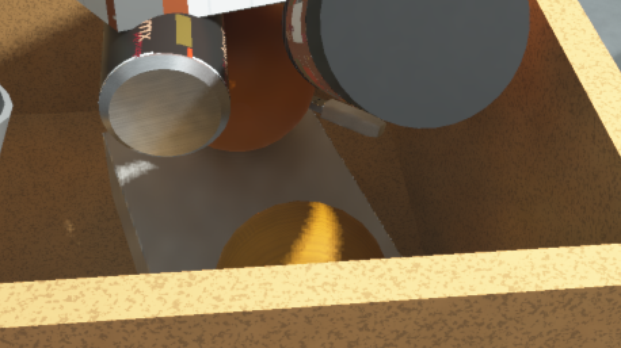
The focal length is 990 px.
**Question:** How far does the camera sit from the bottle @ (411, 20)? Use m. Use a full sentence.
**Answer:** In this image, the depth of the bottle @ (411, 20) is roughly 0.278 metres.

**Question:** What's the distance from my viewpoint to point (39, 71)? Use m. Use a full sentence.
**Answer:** Point (39, 71) lies at roughly 0.626 metres from the camera.

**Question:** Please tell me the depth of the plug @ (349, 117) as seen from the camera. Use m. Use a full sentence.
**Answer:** The plug @ (349, 117) appears at a camera distance of 0.564 metres.

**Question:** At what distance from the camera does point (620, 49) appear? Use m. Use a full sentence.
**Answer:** As far as I can tell, point (620, 49) is 2.317 metres from the camera.

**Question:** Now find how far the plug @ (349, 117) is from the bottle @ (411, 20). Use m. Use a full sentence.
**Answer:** The segment joining the bottle @ (411, 20) and the plug @ (349, 117) has a length of 0.286 metres.

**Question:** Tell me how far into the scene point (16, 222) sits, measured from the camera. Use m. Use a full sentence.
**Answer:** The z-distance from the camera to point (16, 222) is 0.565 metres.

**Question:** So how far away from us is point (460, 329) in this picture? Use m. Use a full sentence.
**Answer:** Measured from the camera, point (460, 329) is 0.233 metres away.

